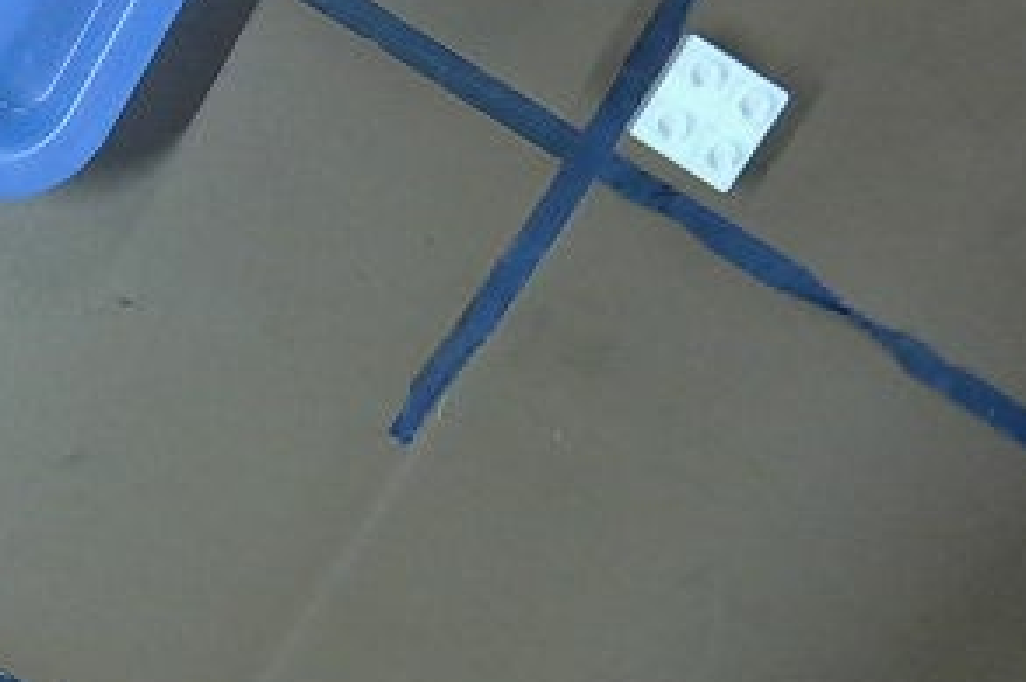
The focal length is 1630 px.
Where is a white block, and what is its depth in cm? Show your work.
Location: (712, 113)
Edge pixels: (656, 81), (758, 143)
Span in pixels = √((758 − 656)² + (143 − 81)²) = 119 px
Physical span ≈ 3.3 cm
Depth = focal length × physical span ÷ span in pixels = 1630 × 3.3 ÷ 119 = 45.2 cm
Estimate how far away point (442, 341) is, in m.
0.488
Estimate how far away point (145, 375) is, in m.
0.498
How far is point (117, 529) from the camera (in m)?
0.509
